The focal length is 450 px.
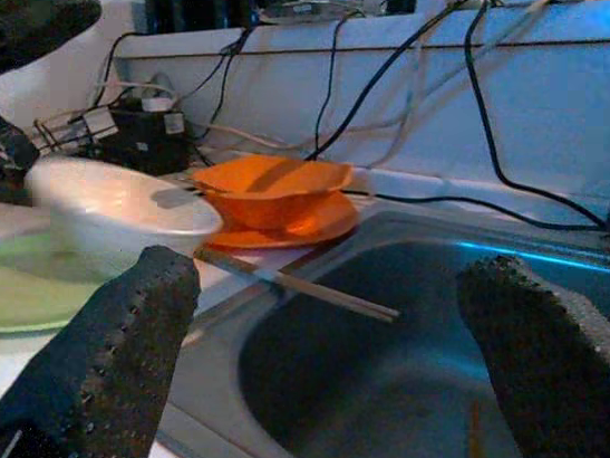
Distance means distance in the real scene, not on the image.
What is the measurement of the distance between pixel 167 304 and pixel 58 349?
0.02m

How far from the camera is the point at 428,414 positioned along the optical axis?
0.48m

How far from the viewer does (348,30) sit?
0.58 meters

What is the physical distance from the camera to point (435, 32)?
1.683 feet

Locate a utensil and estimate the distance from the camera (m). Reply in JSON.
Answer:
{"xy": [472, 448], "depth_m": 0.440}

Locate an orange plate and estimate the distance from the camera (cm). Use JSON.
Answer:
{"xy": [277, 234], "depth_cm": 50.0}

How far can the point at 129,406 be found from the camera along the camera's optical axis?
0.07m

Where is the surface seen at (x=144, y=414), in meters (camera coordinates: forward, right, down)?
(0.074, -0.027, 0.031)

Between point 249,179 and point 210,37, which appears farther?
point 210,37

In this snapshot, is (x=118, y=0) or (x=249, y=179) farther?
(x=118, y=0)

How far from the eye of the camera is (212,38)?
2.402ft

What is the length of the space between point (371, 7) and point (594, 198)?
381 mm

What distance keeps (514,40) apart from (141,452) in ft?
1.72

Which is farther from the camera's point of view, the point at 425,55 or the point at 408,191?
the point at 408,191

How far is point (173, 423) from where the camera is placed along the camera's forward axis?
0.795 feet

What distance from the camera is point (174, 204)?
17.67 inches

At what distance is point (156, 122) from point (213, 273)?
433mm

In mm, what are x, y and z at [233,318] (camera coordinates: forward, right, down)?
(343, -55, 69)

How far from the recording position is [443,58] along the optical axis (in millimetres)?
518
